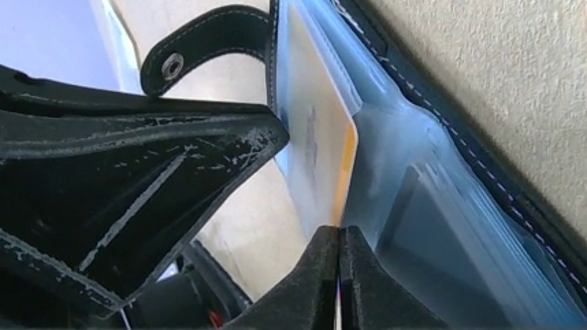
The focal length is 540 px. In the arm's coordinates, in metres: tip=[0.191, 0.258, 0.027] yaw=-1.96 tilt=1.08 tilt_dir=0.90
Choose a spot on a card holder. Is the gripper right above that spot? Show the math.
Card holder: pixel (584, 295)
Where the gripper would land: (392, 216)
Error right in the picture: about 0.063 m
Error up in the picture: about 0.030 m (measured in the arm's xy plane; from this camera angle, the point appears below the landing spot)
Picture right, in the arm's axes = (cos(yaw), sin(yaw)) = (cos(-1.96), sin(-1.96)) = (-0.379, -0.925)
Picture up, in the arm's axes = (-sin(yaw), cos(yaw)) = (0.925, -0.379)
Move = error right * picture right + error up * picture up = 0.063 * (-0.379, -0.925) + 0.030 * (0.925, -0.379) = (0.004, -0.070) m
New position = tip + move = (0.191, 0.258) + (0.004, -0.070) = (0.195, 0.188) m
Distance to move = sqrt(0.004^2 + (-0.070)^2) = 0.070 m
Lined up (within 0.02 m)? 0.070 >= 0.02, so no
